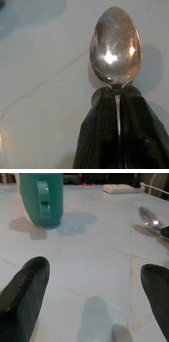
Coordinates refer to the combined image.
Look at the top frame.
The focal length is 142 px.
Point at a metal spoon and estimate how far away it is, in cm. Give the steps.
Pixel: (115, 46)
Opposite edges: (93, 71), (137, 73)
Span in the image = √((137 − 93)² + (73 − 71)²) = 44 px
Actual span ≈ 3.4 cm
Depth = focal length × actual span / span in the image = 142 × 3.4 / 44 = 11.0 cm
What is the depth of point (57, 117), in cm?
11.3
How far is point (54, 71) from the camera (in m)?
0.138
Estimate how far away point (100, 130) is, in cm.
6.0
